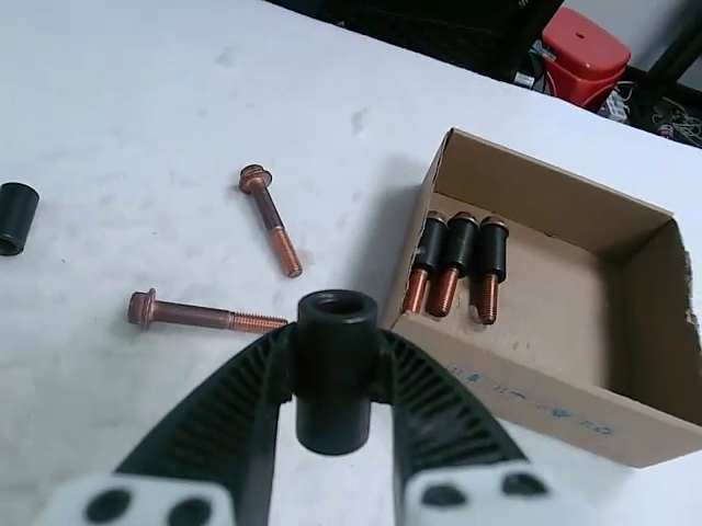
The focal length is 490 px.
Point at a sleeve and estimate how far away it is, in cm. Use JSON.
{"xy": [335, 366], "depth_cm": 11.3}
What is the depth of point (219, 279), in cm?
25.7
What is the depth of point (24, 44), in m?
0.330
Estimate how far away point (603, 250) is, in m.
0.327
